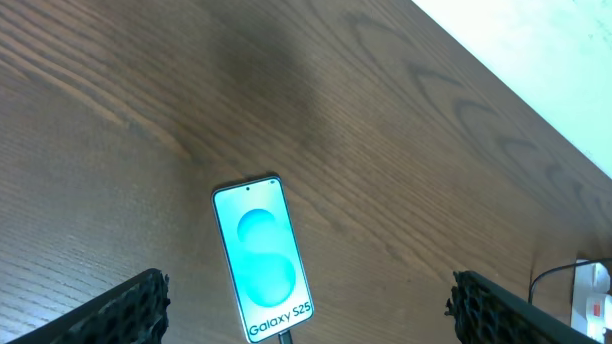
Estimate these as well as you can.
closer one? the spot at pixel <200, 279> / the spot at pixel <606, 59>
the spot at pixel <200, 279>
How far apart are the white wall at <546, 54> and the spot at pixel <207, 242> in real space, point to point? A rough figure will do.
535 millimetres
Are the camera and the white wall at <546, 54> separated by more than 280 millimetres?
yes
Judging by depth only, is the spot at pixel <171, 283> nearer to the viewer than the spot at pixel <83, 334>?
no
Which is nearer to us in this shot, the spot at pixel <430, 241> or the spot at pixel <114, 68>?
the spot at pixel <114, 68>
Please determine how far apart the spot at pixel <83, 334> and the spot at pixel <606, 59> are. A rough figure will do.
632 millimetres
